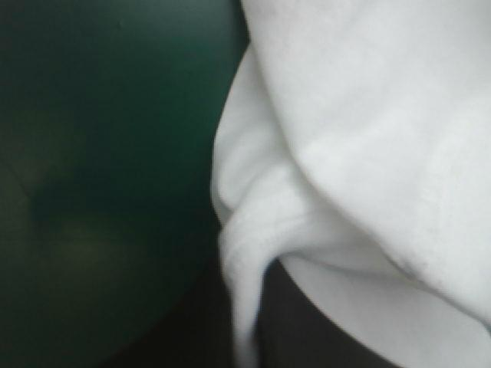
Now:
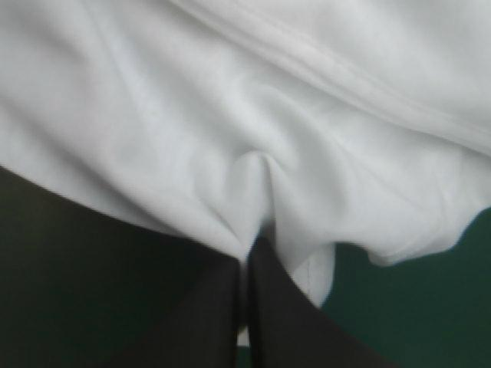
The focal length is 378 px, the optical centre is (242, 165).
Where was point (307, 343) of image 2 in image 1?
on the gripper
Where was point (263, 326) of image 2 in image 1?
on the gripper
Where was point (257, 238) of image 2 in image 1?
moved
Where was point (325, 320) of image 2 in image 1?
on the gripper
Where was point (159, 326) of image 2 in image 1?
on the gripper
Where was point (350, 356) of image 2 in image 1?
on the gripper
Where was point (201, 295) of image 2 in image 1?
on the gripper
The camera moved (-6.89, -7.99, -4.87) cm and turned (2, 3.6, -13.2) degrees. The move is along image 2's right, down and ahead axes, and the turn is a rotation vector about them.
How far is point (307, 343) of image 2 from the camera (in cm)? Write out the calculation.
Same point in image 1: it moves with the camera, so can't triangulate
Estimated depth ≈ 6.5 cm
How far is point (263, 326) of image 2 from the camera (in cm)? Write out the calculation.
Same point in image 1: it moves with the camera, so can't triangulate
Estimated depth ≈ 7.2 cm
